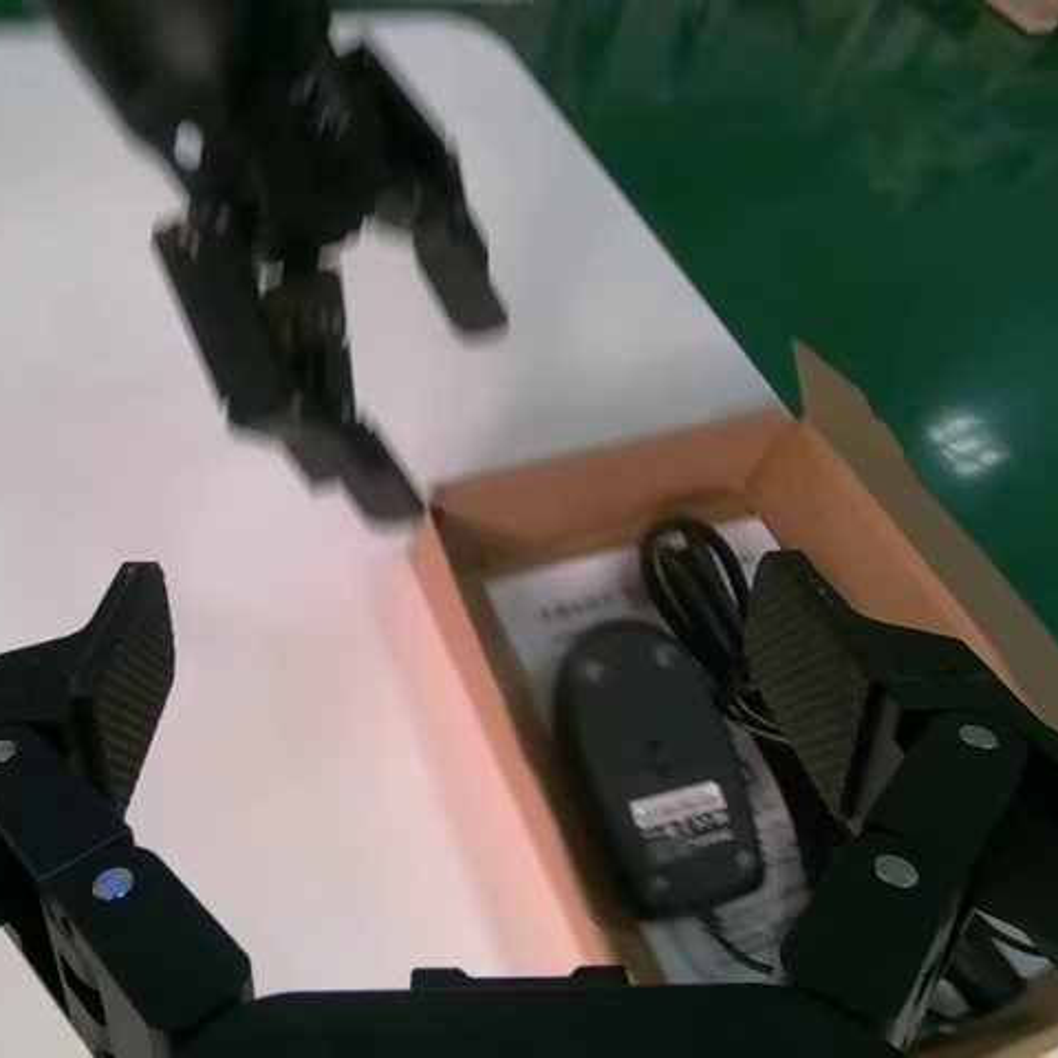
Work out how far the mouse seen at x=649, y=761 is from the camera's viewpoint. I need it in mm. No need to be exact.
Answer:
~374 millimetres
